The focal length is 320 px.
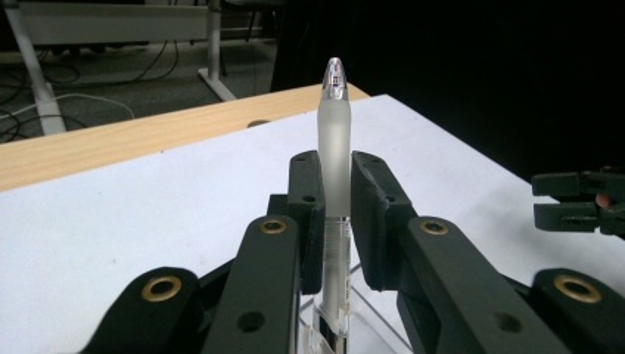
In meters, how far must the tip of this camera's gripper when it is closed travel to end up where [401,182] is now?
0.287

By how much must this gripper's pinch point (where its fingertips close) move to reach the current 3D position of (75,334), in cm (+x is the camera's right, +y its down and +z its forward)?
(-15.6, 9.5, 8.4)

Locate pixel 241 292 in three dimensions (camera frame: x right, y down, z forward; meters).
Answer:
(-0.012, 0.020, 0.055)

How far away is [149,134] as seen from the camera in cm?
38.1

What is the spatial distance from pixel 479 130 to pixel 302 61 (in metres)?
0.738

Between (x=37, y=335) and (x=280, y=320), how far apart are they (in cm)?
22.6

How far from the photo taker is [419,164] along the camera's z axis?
42.1cm

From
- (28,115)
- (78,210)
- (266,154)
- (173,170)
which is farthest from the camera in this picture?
(28,115)

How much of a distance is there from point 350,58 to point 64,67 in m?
1.449

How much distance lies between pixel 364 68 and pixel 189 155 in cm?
110.0

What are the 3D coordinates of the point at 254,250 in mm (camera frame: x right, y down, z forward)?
(-12, 15, 66)

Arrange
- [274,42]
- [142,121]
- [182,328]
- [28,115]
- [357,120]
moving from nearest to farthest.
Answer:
[182,328] < [142,121] < [357,120] < [28,115] < [274,42]

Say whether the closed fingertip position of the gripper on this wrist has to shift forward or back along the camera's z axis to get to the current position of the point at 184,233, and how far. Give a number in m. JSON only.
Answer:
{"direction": "forward", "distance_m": 0.152}

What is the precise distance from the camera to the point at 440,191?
0.387 metres

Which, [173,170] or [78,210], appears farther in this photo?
[173,170]

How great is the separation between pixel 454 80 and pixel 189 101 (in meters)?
1.259

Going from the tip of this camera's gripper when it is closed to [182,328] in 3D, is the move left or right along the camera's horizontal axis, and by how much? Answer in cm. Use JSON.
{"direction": "left", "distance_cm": 3.2}

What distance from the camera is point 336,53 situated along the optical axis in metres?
1.323

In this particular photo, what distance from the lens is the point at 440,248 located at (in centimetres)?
6.7

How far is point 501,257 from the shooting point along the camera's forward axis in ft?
1.072

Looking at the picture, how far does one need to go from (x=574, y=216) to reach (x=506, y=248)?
0.088m

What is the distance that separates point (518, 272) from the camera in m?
0.315

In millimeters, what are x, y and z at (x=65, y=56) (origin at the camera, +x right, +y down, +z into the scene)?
(-1310, -639, 1683)

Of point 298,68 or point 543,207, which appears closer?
point 543,207

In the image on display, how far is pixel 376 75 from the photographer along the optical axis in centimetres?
122.9

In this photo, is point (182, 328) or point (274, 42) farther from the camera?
point (274, 42)

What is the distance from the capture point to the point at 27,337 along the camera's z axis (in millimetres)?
190
